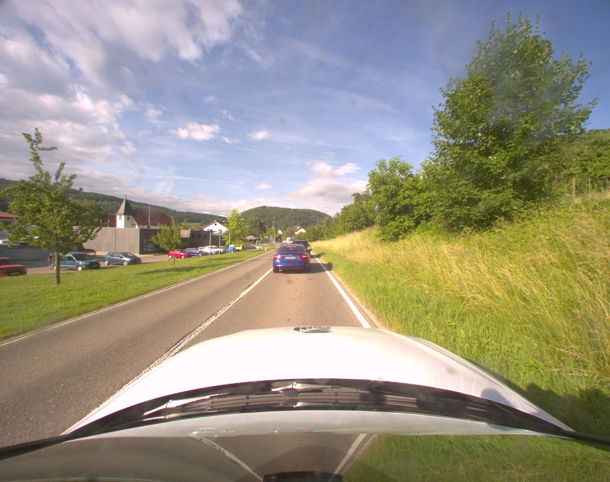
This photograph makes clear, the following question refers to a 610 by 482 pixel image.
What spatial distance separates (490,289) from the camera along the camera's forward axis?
4.47m

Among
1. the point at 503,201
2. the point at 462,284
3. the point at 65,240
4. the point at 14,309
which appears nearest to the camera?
the point at 462,284

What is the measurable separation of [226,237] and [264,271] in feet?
96.9

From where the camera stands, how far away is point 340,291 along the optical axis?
22.6 ft

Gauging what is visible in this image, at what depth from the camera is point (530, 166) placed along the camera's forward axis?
7.41 m

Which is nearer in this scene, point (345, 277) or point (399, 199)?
point (345, 277)

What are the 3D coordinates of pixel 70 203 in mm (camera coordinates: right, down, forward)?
(-12963, -1939, 12414)

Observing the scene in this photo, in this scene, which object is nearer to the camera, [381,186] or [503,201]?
[503,201]

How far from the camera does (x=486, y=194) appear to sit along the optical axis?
759 centimetres

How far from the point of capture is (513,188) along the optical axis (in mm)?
8461

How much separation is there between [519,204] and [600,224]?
367cm

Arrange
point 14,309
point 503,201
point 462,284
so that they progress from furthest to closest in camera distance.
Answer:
point 503,201 > point 14,309 > point 462,284

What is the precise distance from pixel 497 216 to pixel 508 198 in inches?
44.1

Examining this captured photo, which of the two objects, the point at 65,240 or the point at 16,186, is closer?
the point at 16,186

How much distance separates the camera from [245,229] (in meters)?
40.8

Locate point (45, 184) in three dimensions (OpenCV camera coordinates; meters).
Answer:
(-12.19, -2.52, 10.55)

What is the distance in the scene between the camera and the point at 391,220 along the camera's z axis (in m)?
17.3

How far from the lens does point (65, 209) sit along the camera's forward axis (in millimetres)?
11095

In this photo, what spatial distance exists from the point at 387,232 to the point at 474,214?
974 cm

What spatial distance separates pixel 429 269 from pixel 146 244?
2079 inches

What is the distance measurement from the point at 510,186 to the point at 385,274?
18.7 feet

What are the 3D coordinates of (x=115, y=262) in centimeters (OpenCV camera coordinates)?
(-2310, 270, 2725)

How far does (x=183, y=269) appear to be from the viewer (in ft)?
49.8
